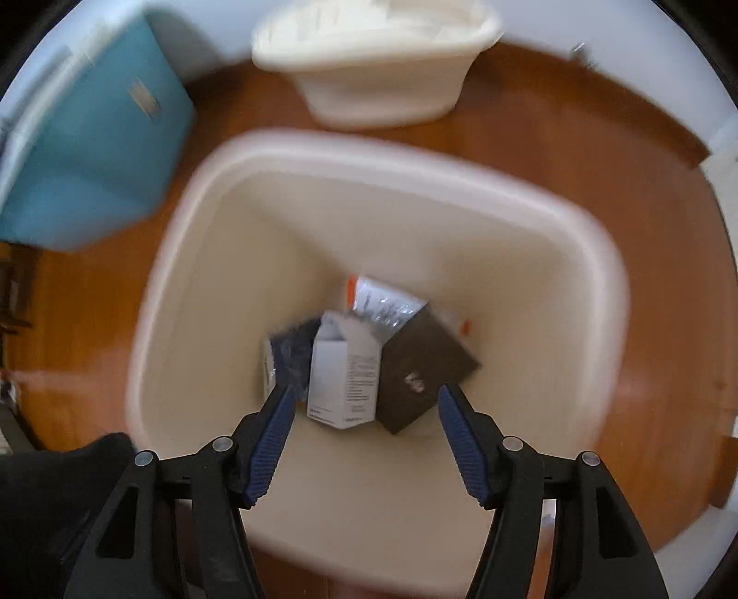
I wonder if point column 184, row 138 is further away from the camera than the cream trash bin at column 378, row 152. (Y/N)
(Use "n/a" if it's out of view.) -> Y
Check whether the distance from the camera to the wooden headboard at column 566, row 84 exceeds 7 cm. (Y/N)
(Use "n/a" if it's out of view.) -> n/a
